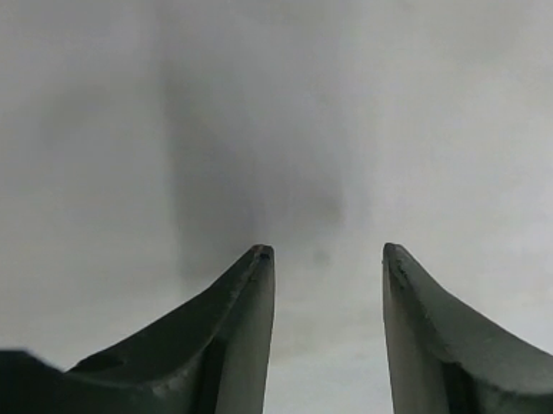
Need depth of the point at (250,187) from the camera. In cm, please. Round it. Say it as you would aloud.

fifteen centimetres

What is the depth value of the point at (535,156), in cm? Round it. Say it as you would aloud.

eighteen centimetres

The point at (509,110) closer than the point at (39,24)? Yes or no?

no

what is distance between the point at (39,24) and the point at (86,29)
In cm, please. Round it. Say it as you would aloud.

one centimetre

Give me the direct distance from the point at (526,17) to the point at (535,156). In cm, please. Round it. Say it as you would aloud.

five centimetres

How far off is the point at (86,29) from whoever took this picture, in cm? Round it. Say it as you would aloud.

twelve centimetres

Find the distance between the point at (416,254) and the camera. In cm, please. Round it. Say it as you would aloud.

eighteen centimetres

